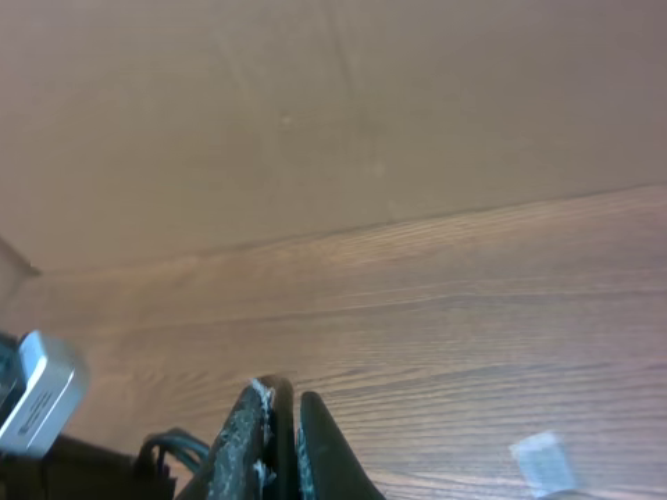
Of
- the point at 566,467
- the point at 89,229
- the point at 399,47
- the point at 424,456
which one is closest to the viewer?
the point at 566,467

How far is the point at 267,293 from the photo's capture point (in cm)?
71.2

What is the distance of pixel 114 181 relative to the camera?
74.8 centimetres

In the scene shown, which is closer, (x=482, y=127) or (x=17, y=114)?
(x=482, y=127)

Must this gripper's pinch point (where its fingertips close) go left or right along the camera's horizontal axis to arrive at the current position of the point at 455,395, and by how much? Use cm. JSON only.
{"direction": "right", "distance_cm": 14.2}

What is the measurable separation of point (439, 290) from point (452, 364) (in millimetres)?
109

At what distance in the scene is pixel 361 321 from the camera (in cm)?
61.9

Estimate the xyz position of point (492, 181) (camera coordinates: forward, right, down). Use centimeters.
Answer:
(65.2, 22.1, -9.6)

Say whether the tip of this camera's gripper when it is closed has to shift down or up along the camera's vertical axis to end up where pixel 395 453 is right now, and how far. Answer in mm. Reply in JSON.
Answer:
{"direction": "down", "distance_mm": 183}

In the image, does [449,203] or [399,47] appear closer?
[399,47]

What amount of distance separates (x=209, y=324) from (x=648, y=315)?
571 millimetres

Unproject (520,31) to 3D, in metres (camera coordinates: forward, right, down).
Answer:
(0.511, 0.204, -0.241)

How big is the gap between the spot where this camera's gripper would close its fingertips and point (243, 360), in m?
0.57

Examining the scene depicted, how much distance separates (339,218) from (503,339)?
0.32m

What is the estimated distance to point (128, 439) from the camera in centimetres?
60.6

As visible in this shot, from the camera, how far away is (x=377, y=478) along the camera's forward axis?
479mm

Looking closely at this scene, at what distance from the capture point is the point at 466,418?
1.616 ft

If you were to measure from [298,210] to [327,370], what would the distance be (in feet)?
0.90

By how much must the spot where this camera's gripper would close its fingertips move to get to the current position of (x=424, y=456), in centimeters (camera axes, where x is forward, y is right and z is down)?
(38.4, 10.2, 18.0)

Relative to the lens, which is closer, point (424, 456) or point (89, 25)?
point (424, 456)

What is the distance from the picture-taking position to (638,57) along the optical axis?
1.696 feet

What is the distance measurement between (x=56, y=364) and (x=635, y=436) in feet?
1.59

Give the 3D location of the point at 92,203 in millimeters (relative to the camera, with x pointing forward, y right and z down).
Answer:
(795, -445, -86)

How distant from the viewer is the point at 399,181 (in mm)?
672

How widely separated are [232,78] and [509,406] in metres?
0.52

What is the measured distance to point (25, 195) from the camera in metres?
0.81

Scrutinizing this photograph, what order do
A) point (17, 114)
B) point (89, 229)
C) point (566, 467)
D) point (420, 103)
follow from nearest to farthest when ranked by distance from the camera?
1. point (566, 467)
2. point (420, 103)
3. point (17, 114)
4. point (89, 229)
